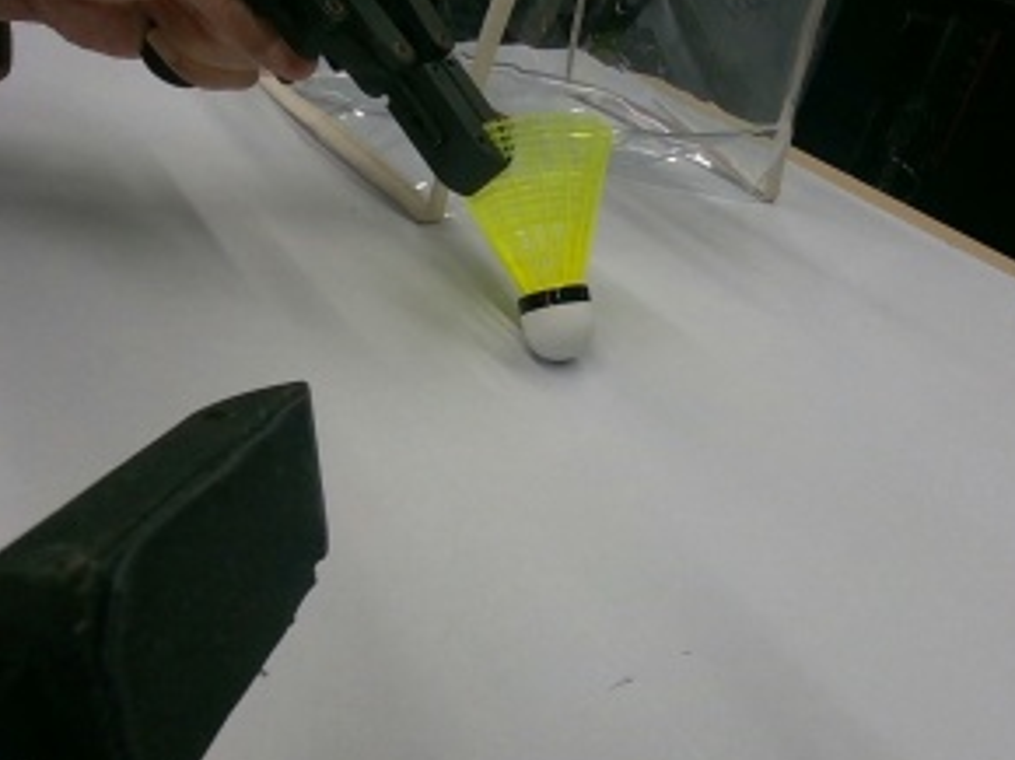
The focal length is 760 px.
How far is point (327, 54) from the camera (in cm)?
25.4
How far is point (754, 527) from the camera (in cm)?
22.9
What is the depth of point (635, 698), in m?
0.173
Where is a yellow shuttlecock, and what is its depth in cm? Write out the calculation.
Pixel: (537, 208)
Edge pixels: (522, 334), (547, 112)
Size in pixels = sqrt((547 - 522)^2 + (334 - 112)^2) = 223 px
True size ≈ 8.2 cm
Distance from the camera = focal length * true size / size in pixels = 760 * 8.2 / 223 = 27.9 cm
